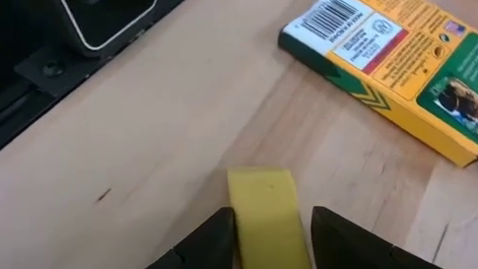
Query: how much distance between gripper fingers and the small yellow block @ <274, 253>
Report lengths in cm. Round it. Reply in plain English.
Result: The gap from the gripper tips to the small yellow block @ <274, 253> is around 1 cm.
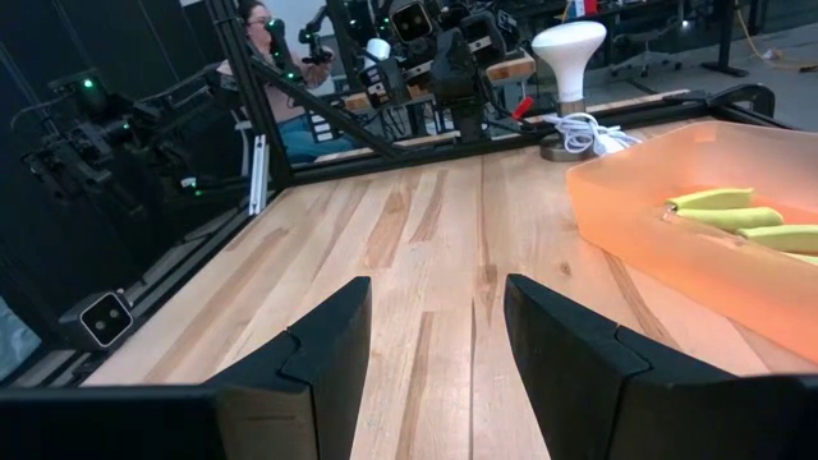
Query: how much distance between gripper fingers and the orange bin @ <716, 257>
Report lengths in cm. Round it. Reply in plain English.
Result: The gap from the gripper tips to the orange bin @ <716, 257> is around 25 cm.
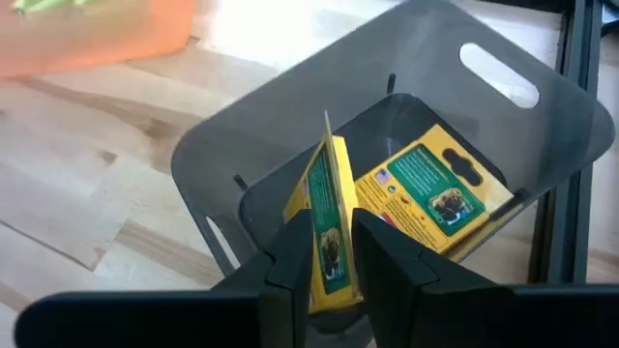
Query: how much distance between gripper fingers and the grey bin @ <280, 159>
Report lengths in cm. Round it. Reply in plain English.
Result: The gap from the gripper tips to the grey bin @ <280, 159> is around 14 cm.
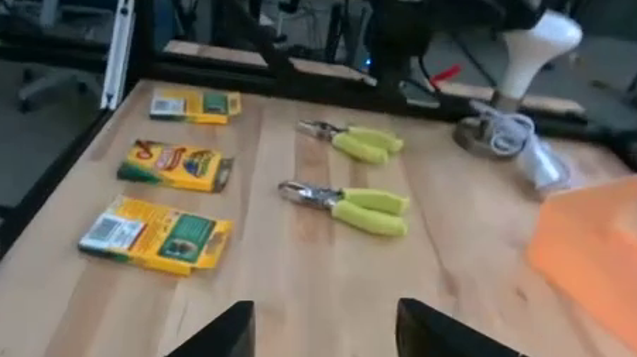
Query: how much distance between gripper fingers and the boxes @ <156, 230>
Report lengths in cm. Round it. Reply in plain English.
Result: The gap from the gripper tips to the boxes @ <156, 230> is around 32 cm.
